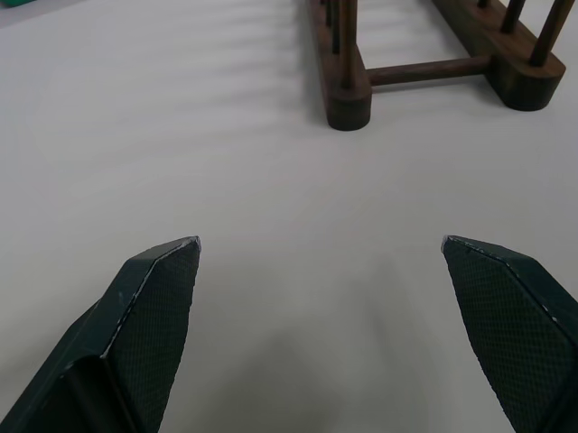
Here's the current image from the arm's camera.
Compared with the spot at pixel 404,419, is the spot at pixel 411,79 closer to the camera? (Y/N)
N
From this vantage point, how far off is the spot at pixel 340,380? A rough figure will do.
108 millimetres
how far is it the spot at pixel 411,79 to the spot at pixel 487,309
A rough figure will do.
158 millimetres
